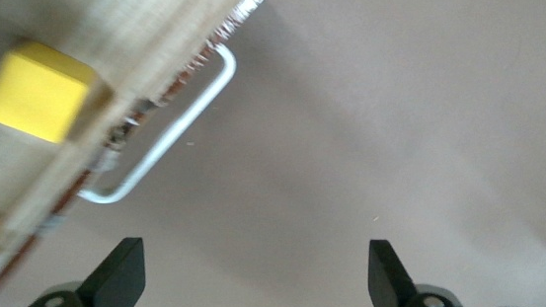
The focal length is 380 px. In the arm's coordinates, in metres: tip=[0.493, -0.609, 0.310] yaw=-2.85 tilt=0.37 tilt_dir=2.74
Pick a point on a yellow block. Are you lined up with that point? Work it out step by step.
Yellow block: pixel (38, 89)
Spot straight below the gripper: (192, 91)
Error right in the image ≈ -0.117 m
Error up in the image ≈ 0.048 m
Image right, in the arm's axes = (cos(yaw), sin(yaw)) = (cos(-2.85), sin(-2.85)) = (-0.958, -0.287)
Image up, in the arm's axes = (-sin(yaw), cos(yaw)) = (0.287, -0.958)
Move = error right · image right + error up · image up = -0.117 · (-0.958, -0.287) + 0.048 · (0.287, -0.958) = (0.126, -0.012) m
New position = tip + move = (0.493, -0.609) + (0.126, -0.012) = (0.619, -0.621) m
Distance to move = √(0.126² + (-0.012)²) = 0.127 m
Lined up (within 0.02 m)? 0.127 ≥ 0.02, so no
